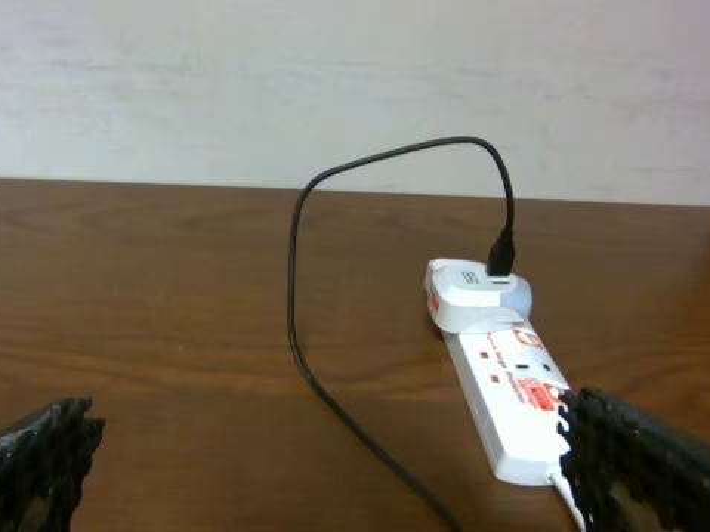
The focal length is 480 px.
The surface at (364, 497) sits 263 mm from the camera.
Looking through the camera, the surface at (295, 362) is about 347 mm away.
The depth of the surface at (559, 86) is 581 mm.
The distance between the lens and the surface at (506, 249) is 358 mm.
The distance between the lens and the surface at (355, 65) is 548 mm.
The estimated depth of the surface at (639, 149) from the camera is 629 mm.
